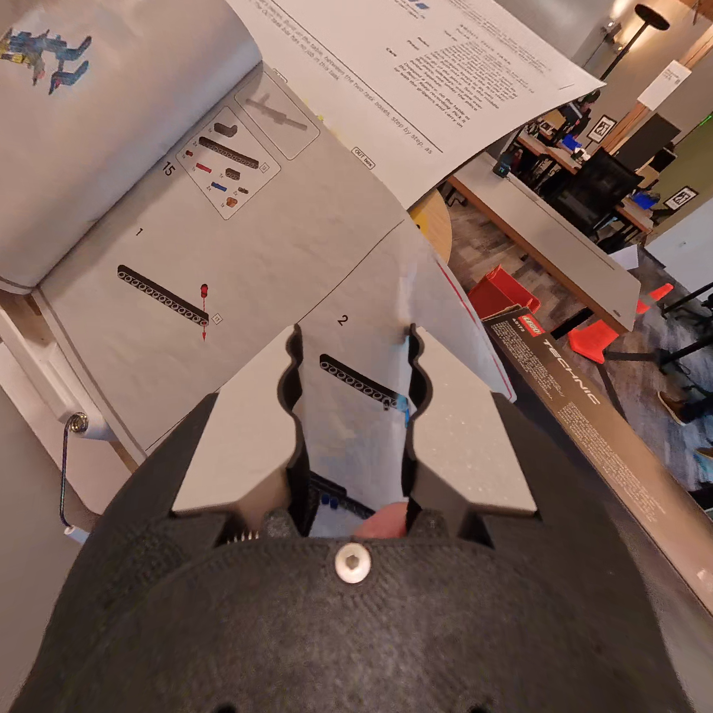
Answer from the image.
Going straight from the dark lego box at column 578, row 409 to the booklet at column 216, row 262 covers 9.8 inches.
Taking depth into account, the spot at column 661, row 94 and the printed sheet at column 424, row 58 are 253.3 inches apart.
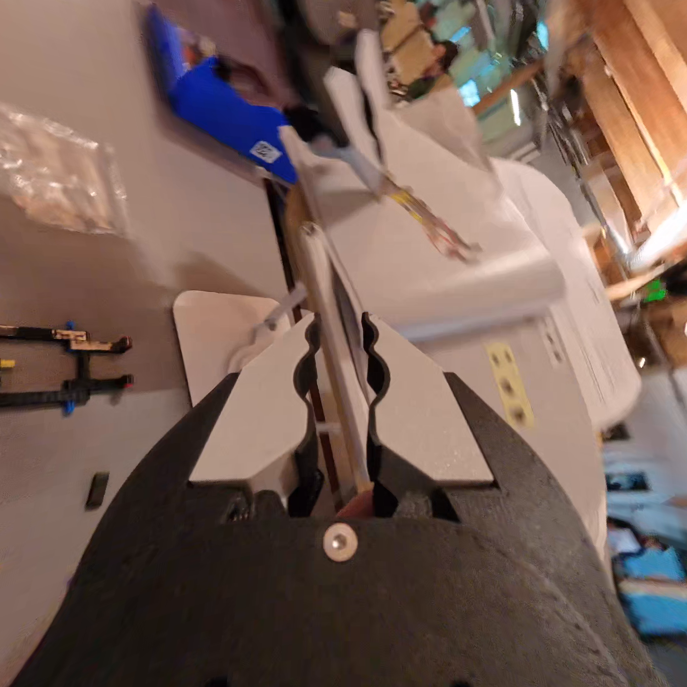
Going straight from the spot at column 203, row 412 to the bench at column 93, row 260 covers 11.1 inches.
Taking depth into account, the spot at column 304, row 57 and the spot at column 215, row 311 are 10.2 inches apart.
